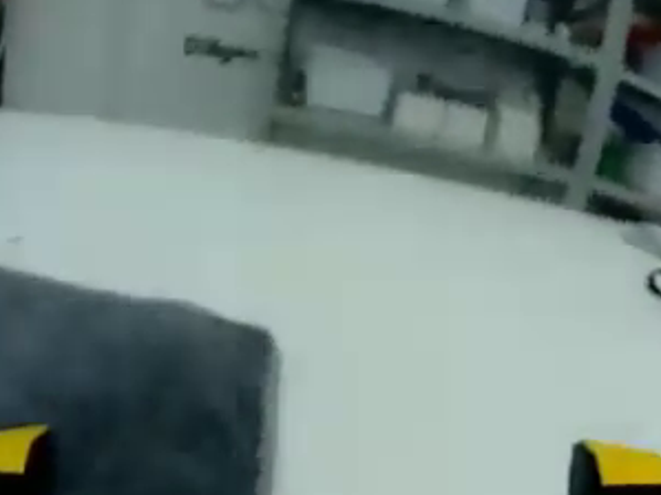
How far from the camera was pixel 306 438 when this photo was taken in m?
0.227

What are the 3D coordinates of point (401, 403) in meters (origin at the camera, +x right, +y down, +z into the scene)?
(0.043, 0.093, 0.269)

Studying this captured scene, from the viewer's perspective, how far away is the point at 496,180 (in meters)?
2.559

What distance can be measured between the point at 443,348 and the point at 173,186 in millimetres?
385

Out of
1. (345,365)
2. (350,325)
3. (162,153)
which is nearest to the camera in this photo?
(345,365)

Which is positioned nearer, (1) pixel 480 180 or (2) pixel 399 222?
(2) pixel 399 222

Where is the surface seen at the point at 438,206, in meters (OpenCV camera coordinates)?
(0.168, -0.062, 0.713)

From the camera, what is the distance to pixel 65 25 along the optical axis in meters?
2.128

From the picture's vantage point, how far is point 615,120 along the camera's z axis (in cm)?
248.3

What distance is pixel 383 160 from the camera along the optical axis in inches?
98.99

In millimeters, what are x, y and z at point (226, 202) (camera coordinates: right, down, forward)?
(-122, -53, 542)

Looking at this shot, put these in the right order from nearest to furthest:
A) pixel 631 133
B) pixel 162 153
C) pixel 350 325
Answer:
pixel 350 325 → pixel 162 153 → pixel 631 133

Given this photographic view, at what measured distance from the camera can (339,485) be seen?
202mm

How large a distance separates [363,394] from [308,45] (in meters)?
2.372

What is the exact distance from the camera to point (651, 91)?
1.766m

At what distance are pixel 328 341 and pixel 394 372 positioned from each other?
1.98 inches

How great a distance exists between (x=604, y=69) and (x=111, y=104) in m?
2.564

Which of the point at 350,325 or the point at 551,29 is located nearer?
the point at 350,325

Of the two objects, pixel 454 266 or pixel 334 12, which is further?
pixel 334 12

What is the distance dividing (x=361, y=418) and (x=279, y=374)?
0.184 feet

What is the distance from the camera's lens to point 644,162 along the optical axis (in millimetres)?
2161

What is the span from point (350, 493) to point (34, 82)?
2860mm

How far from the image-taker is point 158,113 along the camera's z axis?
2.445m
